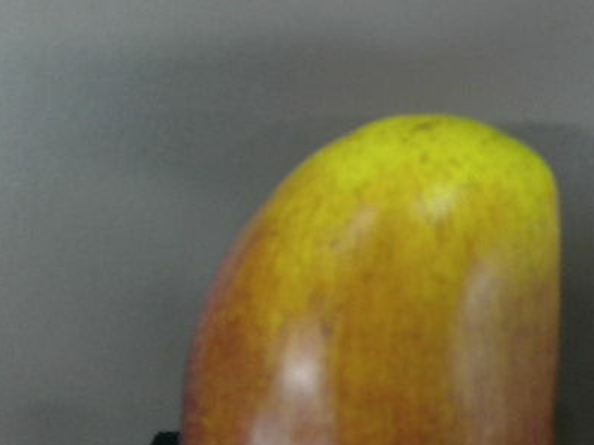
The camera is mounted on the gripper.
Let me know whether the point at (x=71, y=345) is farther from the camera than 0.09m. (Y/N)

Y

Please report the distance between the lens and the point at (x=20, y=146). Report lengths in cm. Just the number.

15

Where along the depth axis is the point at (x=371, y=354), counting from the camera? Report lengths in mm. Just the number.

96

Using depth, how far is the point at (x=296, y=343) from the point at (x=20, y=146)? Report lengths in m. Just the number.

0.09

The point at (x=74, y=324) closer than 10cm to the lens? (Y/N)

N

